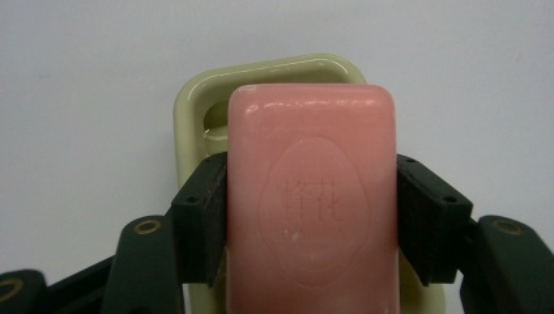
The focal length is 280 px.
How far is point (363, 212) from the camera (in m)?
0.07
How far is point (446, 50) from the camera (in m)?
0.17
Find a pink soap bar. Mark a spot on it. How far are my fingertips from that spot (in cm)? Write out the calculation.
Where the fingertips would meet: pixel (301, 176), depth ≈ 11.4 cm
Pink soap bar: pixel (312, 245), depth ≈ 7.1 cm
Forward = object depth − fingertip depth = 7.1 − 11.4 = -4.3 cm
Right of the fingertips ≈ -0.1 cm
Down from the fingertips ≈ 1.5 cm
Distance = √(forward² + right² + down²) = √((-4.3)² + (-0.1)² + 1.5²) = 4.6 cm
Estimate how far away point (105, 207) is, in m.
0.14
